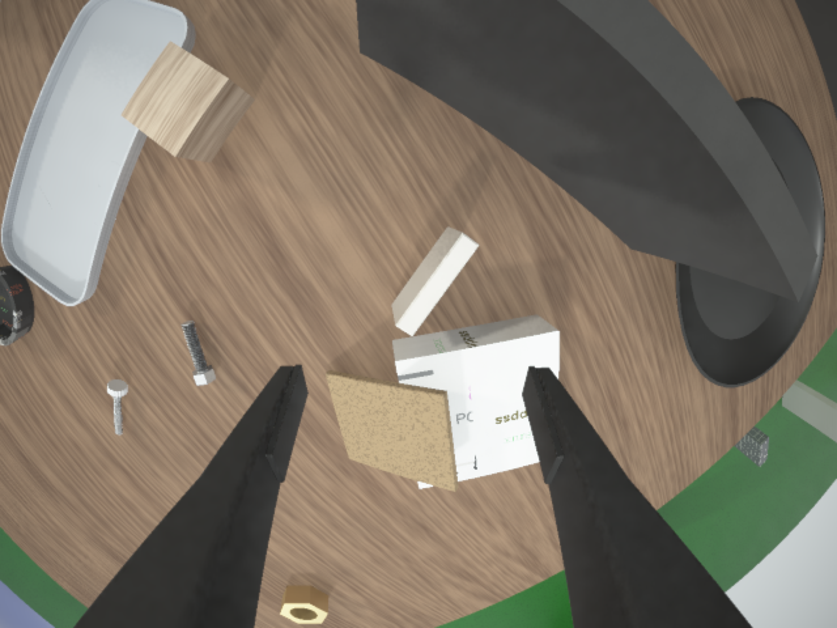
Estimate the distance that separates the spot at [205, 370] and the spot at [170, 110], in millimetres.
138
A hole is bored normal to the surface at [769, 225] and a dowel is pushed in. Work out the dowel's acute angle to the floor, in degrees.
90
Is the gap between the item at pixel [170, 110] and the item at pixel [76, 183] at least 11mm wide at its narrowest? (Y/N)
N.
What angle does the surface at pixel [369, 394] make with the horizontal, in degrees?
38
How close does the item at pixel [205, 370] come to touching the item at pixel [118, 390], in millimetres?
56
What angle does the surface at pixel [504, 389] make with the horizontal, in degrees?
0
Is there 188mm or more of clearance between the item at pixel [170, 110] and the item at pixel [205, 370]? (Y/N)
N.
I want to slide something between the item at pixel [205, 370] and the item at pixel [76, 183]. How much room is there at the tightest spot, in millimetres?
68
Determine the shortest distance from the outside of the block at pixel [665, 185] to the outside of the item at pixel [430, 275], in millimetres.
54
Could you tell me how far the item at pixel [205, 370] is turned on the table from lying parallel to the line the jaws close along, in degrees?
82
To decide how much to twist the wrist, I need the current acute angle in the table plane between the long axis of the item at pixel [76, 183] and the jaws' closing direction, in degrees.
60
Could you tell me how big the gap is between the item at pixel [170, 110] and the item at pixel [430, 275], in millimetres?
121
